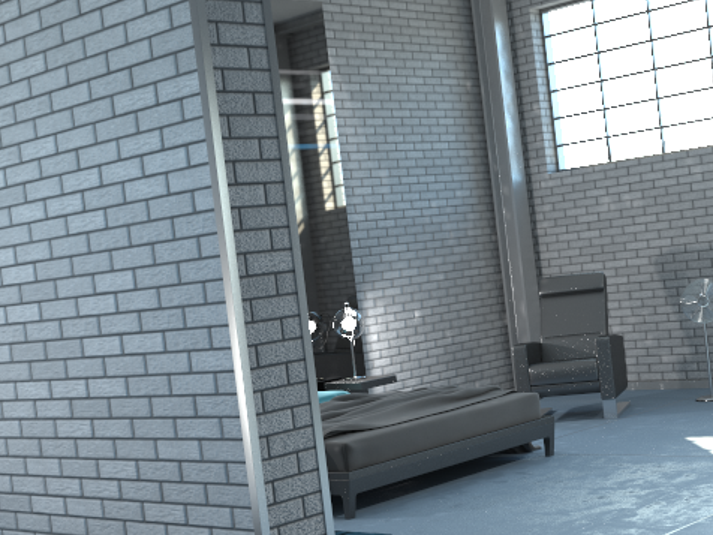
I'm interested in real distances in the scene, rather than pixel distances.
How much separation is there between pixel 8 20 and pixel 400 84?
6941mm

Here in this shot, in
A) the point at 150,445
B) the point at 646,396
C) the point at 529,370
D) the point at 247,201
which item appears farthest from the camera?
the point at 646,396

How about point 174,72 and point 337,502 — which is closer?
point 174,72

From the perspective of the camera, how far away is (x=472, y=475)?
8.14 m

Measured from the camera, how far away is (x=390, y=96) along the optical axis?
1143 cm

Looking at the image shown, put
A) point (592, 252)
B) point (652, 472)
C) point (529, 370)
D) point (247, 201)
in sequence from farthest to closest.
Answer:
point (592, 252) > point (529, 370) > point (652, 472) > point (247, 201)

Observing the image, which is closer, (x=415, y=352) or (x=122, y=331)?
(x=122, y=331)

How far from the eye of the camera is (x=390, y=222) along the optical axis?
11.3 metres

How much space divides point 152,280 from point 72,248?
1.48 ft

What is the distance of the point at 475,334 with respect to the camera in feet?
39.3

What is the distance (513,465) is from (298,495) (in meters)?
4.33

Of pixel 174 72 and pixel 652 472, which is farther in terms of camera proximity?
pixel 652 472

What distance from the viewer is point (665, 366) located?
11.4 m

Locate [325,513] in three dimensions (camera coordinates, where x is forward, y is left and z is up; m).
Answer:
(4.29, 0.10, -0.80)

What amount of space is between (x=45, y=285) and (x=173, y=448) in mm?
858

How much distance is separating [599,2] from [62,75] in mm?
8050

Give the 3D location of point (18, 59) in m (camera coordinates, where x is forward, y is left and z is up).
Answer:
(4.80, 1.20, 0.74)

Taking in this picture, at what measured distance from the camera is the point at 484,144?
40.3ft

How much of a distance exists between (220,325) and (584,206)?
26.7 ft

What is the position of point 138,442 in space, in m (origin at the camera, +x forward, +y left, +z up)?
(4.50, 0.74, -0.60)

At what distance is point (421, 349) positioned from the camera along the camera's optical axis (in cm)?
1144

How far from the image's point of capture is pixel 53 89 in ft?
15.3

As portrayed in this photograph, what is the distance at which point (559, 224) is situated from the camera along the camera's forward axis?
12.1 metres
